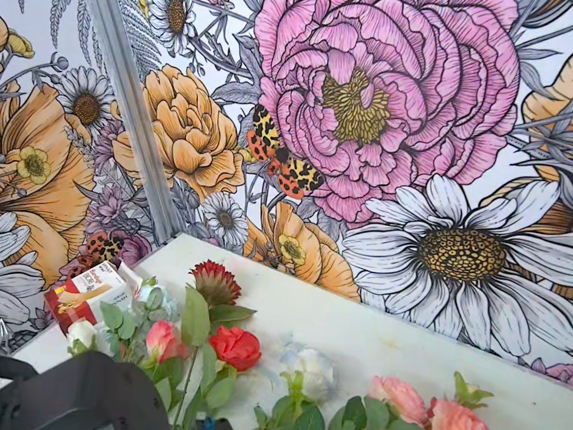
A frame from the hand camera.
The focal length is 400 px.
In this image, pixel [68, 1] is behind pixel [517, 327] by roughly 0.094 meters.
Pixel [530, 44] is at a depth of 0.423 meters.
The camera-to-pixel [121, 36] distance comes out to 0.727 meters.
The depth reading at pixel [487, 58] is 0.447 meters.
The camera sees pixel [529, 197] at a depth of 0.481 meters.
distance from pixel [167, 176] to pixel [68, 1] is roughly 0.348 meters
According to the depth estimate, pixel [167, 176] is 0.858 meters from the camera.
